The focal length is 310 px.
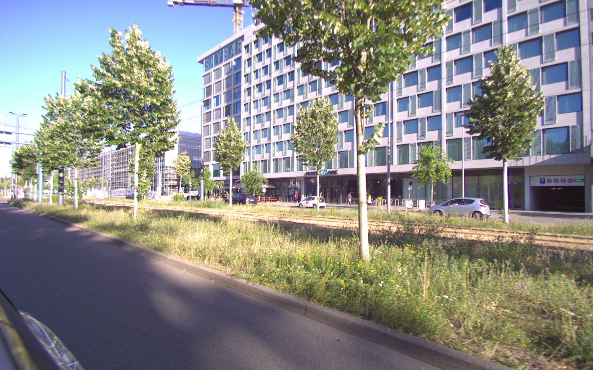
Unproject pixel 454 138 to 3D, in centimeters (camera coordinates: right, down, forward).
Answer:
(1773, -477, 3358)

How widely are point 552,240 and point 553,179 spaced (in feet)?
89.6

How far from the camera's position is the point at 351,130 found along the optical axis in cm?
4293

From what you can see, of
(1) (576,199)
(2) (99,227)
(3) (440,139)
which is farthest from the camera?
(1) (576,199)

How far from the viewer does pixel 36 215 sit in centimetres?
2000

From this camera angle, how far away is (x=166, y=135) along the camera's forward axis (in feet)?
41.2

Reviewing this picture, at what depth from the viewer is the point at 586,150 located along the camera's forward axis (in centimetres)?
2602

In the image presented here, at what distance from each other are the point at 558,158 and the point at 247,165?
122 ft

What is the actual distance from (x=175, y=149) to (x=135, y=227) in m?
3.81

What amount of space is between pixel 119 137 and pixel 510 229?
48.8 ft

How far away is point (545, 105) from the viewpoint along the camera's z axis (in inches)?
467

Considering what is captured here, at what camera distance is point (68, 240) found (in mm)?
9217

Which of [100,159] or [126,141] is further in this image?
[100,159]

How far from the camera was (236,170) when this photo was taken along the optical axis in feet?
90.6

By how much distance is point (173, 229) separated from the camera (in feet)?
31.1

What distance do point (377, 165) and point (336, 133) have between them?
22.1 meters

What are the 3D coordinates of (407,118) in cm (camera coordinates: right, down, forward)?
(1390, -767, 3711)

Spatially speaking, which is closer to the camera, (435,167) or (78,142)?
(78,142)

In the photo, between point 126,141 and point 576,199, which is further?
point 576,199

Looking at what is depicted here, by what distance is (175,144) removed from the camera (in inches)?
508

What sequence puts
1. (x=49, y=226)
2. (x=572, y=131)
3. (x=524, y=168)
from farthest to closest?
(x=524, y=168)
(x=572, y=131)
(x=49, y=226)

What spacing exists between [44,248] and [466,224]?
14225 mm

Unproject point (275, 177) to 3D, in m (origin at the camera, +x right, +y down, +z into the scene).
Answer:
(-2.73, -1.16, 53.13)
